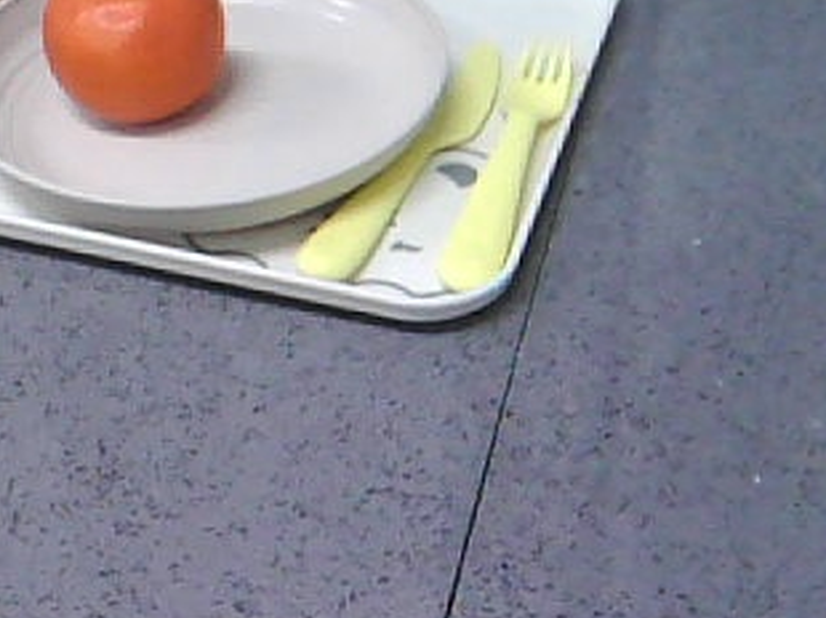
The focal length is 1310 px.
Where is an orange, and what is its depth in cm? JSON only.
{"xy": [134, 22], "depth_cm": 49.7}
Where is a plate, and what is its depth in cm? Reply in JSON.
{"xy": [334, 51], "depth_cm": 57.4}
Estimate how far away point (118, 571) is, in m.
0.386
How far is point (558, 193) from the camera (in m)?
0.502
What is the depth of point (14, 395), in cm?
44.0
